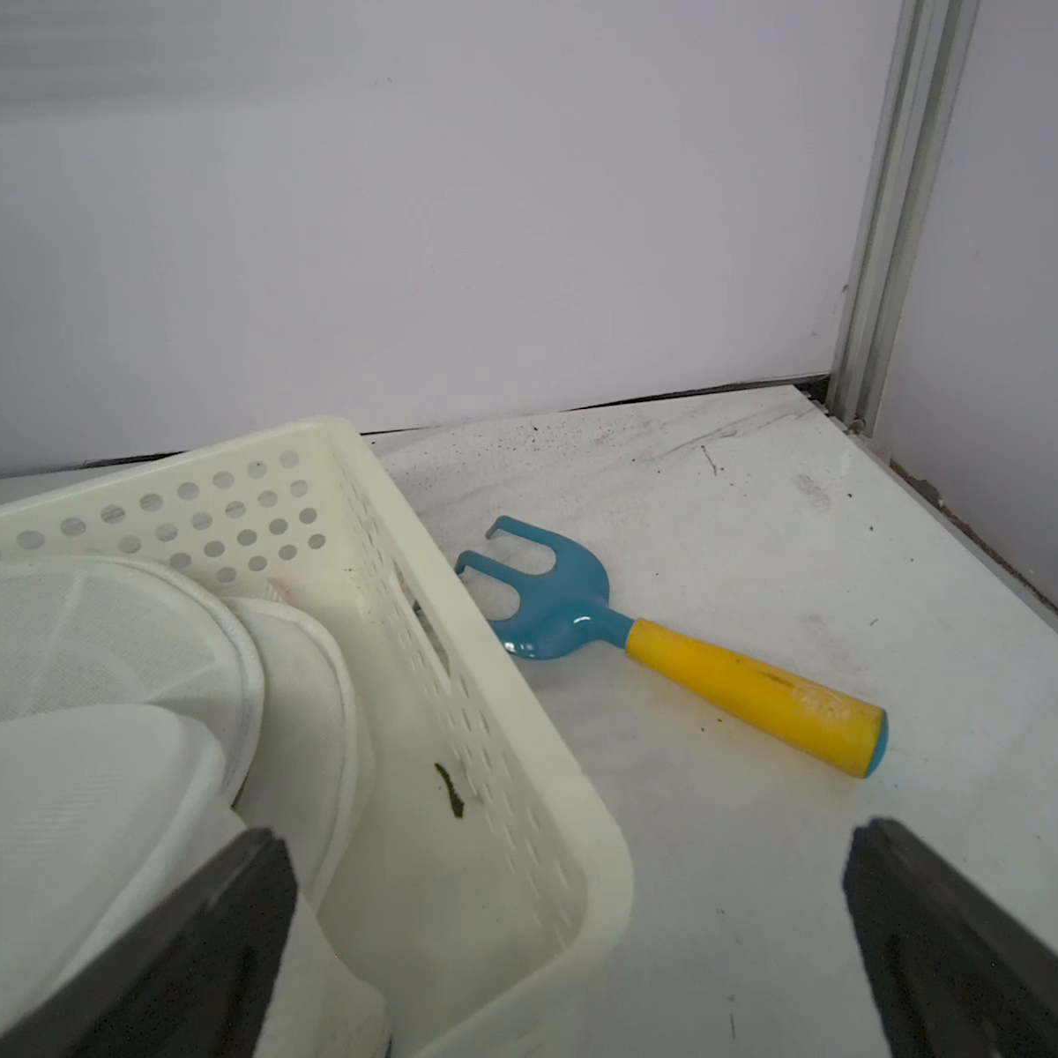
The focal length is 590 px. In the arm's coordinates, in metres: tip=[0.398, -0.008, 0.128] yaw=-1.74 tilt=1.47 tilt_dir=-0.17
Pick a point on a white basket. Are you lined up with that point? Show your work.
White basket: at (477, 909)
Spot straight below the gripper: (574, 948)
Gap right in the image ≈ -0.033 m
Gap up in the image ≈ 0.043 m
Image right, in the arm's axes = (cos(yaw), sin(yaw)) = (cos(-1.74), sin(-1.74)) = (-0.168, -0.986)
Image up, in the arm's axes = (-sin(yaw), cos(yaw)) = (0.986, -0.168)
Move = gap right × image right + gap up × image up = -0.033 × (-0.168, -0.986) + 0.043 × (0.986, -0.168) = (0.048, 0.025) m
New position = tip + move = (0.398, -0.008) + (0.048, 0.025) = (0.446, 0.017) m
Distance to move = √(0.048² + 0.025²) = 0.054 m
Lined up (within 0.02 m)? 0.054 ≥ 0.02, so no
